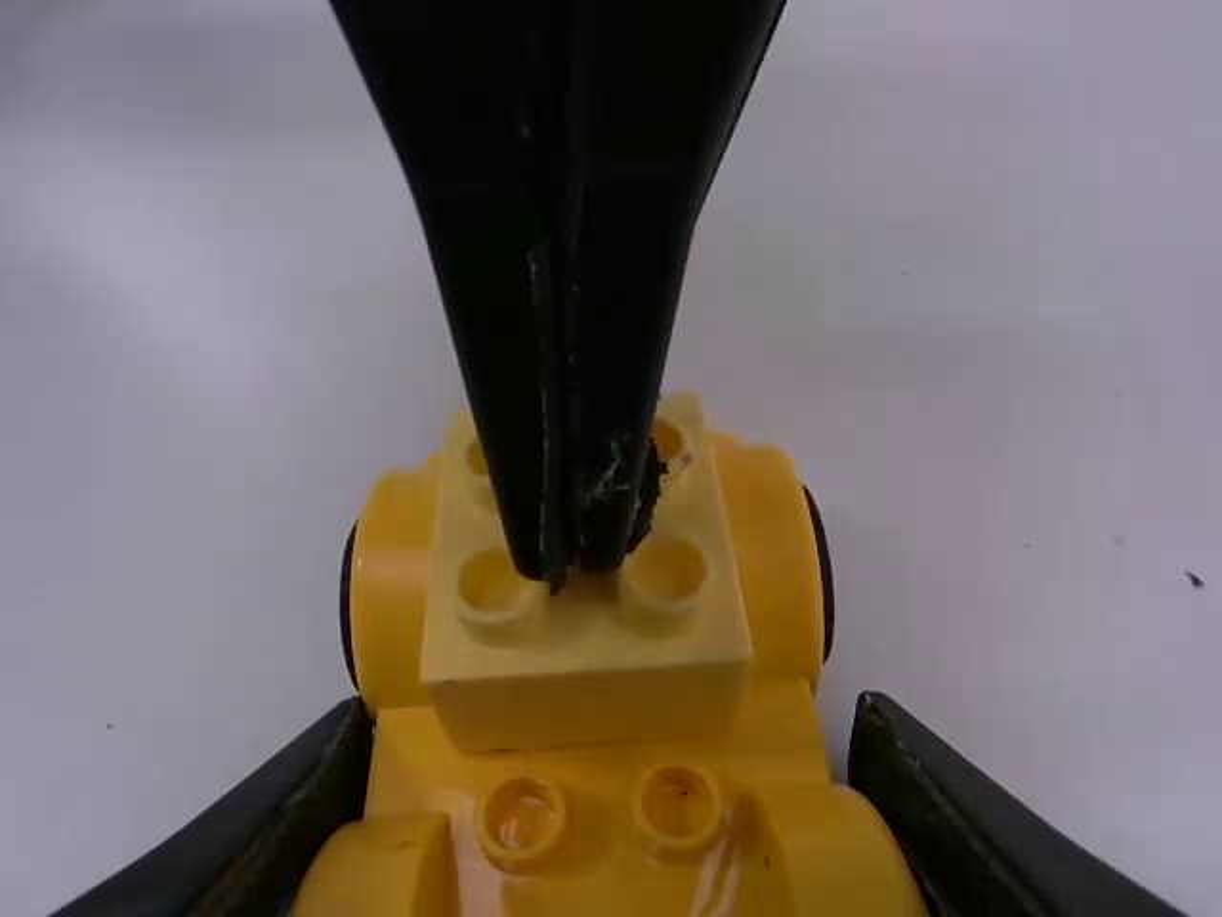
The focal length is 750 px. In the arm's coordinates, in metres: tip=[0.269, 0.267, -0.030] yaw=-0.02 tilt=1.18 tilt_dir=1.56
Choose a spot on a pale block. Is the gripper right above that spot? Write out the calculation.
Pale block: pixel (583, 694)
Going straight down, the gripper lands at: (618, 741)
Gap right in the image ≈ -0.003 m
Gap up in the image ≈ -0.004 m
Image right, in the arm's axes = (cos(yaw), sin(yaw)) = (cos(-0.02), sin(-0.02)) = (1.000, -0.020)
Image up, in the arm's axes = (-sin(yaw), cos(yaw)) = (0.020, 1.000)
Move = gap right × image right + gap up × image up = -0.003 × (1.000, -0.020) + (-0.004) × (0.020, 1.000) = (-0.003, -0.004) m
Target = tip + move = (0.269, 0.267) + (-0.003, -0.004) = (0.266, 0.263) m
Length of the move = √((-0.003)² + (-0.004)²) = 0.005 m
Lined up (within 0.02 m)? 0.005 < 0.02, so yes
